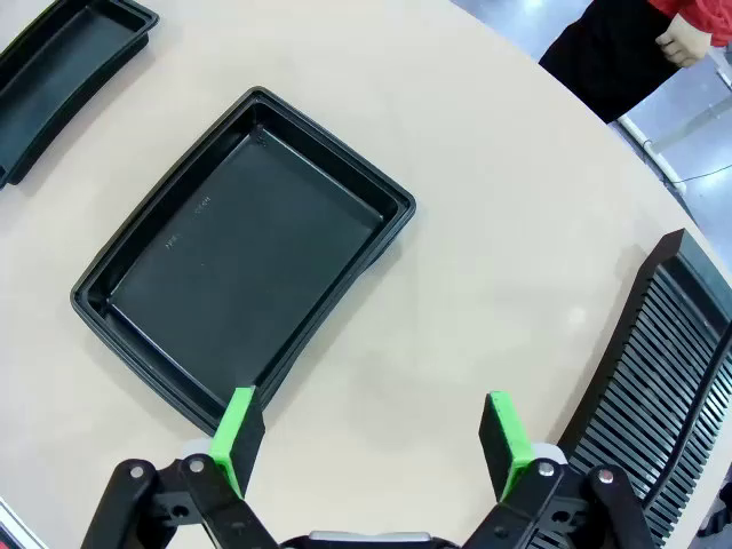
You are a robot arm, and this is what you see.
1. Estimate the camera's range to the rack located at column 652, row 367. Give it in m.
0.273 m
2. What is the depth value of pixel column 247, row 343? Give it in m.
0.250 m
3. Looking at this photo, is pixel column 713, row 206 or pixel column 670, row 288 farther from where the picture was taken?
pixel column 713, row 206
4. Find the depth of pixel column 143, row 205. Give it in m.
0.224 m
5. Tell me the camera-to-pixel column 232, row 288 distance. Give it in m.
0.255 m
